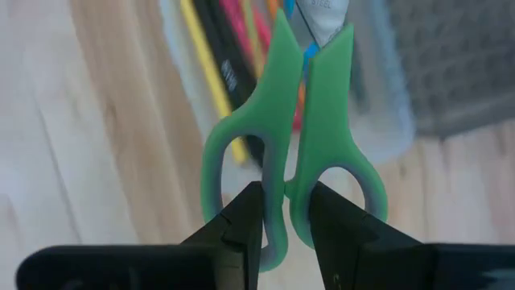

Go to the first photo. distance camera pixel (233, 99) Roughly 7.4 inches.
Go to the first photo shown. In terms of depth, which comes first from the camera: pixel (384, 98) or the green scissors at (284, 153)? The green scissors at (284, 153).
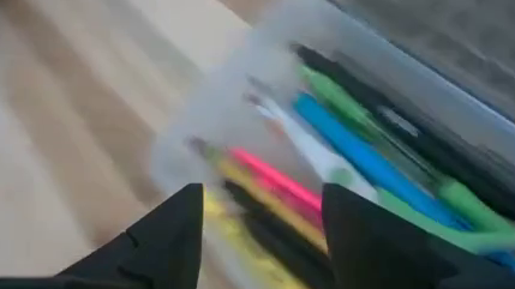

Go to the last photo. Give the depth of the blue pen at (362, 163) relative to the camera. Roughly 8.2 inches.
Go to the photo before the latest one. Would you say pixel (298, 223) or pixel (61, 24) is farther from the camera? Pixel (61, 24).
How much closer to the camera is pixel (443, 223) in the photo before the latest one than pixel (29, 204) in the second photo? 2.3 inches.
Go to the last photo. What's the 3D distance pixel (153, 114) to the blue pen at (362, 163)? Roughly 5.6 inches.
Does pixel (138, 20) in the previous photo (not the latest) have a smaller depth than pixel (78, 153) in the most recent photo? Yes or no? Yes.
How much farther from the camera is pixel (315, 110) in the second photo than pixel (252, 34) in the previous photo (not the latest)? 1.6 inches.
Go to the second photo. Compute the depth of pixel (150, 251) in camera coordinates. Roughly 2.6 inches.
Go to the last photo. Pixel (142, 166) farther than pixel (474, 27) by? Roughly 1.5 inches.
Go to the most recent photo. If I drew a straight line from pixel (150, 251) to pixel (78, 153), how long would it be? Roughly 9.3 inches.
